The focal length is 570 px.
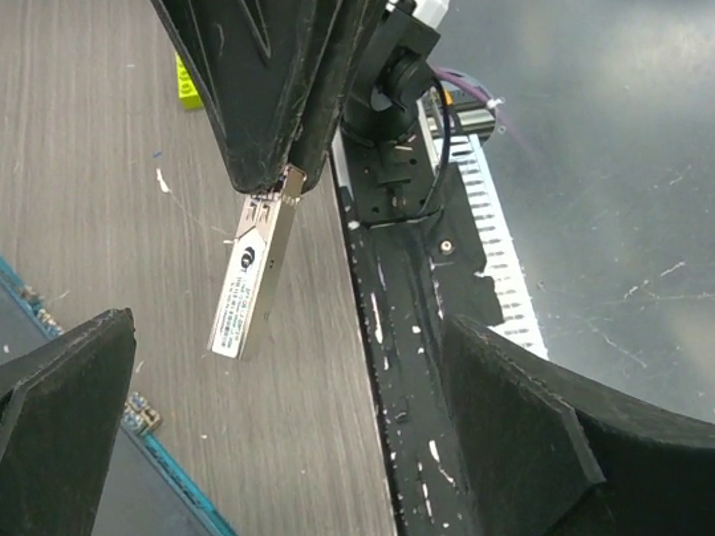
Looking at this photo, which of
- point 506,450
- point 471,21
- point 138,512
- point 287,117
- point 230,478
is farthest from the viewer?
point 471,21

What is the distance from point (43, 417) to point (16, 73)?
0.589 m

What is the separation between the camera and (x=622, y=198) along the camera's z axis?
0.495 m

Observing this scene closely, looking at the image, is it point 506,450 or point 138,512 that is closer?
point 506,450

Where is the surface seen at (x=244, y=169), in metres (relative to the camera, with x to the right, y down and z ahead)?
(-0.032, -0.028, 0.158)

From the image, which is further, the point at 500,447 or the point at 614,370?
the point at 614,370

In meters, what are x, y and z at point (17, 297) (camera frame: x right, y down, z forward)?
(-0.261, 0.023, 0.413)

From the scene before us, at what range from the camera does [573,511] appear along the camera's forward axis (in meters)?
0.082

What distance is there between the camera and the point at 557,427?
3.38 inches

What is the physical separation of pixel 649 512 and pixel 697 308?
452 mm

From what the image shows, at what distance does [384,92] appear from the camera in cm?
40.6

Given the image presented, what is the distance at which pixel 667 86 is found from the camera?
53.8 cm

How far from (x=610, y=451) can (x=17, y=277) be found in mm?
500

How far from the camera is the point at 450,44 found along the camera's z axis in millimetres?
555

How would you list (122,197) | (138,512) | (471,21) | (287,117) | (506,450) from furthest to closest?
(471,21)
(122,197)
(138,512)
(287,117)
(506,450)

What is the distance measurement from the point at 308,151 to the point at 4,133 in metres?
0.495

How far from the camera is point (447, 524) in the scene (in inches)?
15.77

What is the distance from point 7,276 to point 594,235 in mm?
481

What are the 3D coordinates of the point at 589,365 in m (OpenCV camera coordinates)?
(0.168, 0.071, 0.442)

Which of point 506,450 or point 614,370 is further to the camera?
point 614,370

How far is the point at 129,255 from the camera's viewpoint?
18.58 inches

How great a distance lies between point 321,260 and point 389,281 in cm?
5.8

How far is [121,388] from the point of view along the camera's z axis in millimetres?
132
